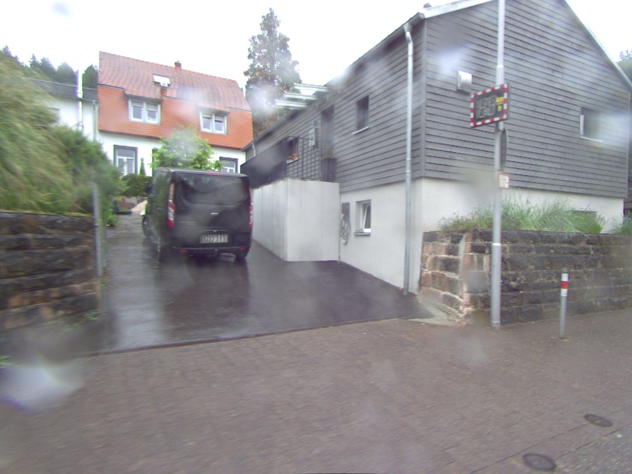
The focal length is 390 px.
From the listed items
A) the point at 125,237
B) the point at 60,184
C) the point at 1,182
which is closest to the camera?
the point at 1,182

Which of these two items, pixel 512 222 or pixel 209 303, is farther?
pixel 209 303

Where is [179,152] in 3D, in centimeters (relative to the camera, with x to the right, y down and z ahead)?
(-727, -436, 2151)

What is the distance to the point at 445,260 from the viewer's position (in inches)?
247

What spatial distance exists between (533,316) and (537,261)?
0.92 meters

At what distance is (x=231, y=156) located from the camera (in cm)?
3110

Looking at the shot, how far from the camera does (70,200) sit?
5503mm

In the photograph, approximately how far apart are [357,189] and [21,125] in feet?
20.2

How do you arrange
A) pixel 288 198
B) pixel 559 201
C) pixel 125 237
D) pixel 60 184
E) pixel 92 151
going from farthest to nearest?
pixel 125 237 > pixel 288 198 > pixel 559 201 > pixel 92 151 > pixel 60 184

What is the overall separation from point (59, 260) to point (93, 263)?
0.53 m

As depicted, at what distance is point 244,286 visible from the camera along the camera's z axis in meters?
8.57

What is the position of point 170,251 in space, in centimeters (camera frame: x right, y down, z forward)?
(-291, 28, 807)

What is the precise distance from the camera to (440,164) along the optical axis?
725 centimetres

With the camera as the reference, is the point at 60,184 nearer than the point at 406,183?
Yes

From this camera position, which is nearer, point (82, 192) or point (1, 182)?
point (1, 182)

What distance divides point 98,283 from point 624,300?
32.4 ft

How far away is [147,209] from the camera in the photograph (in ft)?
53.6

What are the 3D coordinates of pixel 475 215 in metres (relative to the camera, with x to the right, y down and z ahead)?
(2.87, -0.37, 6.79)

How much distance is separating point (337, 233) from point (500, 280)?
4.86 meters

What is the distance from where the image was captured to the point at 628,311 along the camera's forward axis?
6712 millimetres

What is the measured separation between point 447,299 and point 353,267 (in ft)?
11.0

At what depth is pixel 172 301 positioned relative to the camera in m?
8.00

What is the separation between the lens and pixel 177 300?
8042 millimetres
